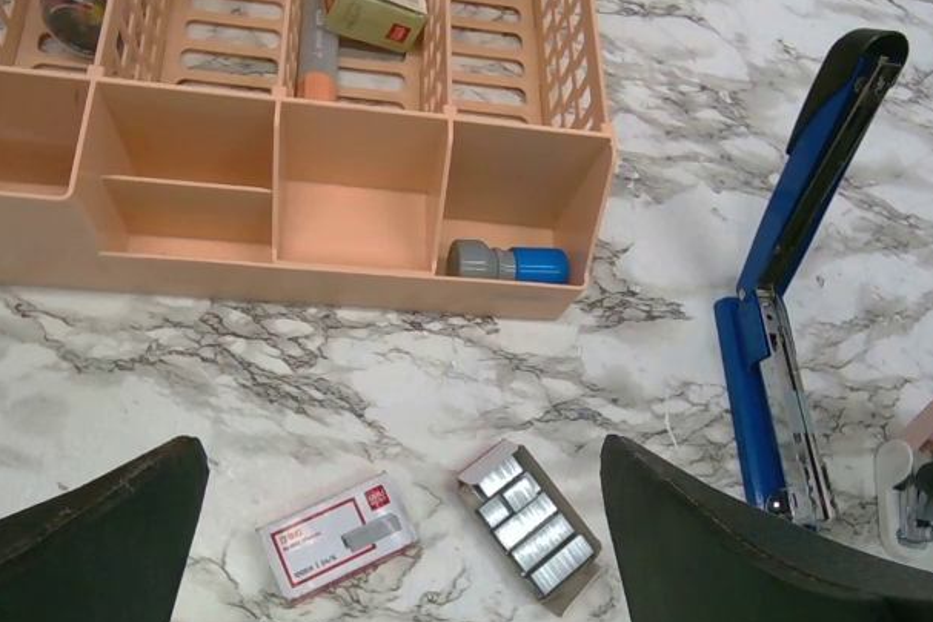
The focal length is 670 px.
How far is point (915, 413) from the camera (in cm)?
41.1
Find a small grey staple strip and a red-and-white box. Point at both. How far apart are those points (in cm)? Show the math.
Small grey staple strip: pixel (380, 527), depth ≈ 31.8 cm
Red-and-white box: pixel (338, 536), depth ≈ 31.4 cm
Gap in the image plane ≈ 2.0 cm
Depth gap = 31.8 − 31.4 = 0.4 cm
Distance = √(gap in the image plane² + depth gap²) = √(2.0² + 0.4²) = 2.0 cm
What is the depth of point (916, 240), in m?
0.460
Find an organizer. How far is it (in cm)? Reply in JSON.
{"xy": [429, 168], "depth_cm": 35.0}
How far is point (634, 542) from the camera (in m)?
0.125
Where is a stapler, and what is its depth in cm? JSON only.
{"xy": [783, 466], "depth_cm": 36.6}
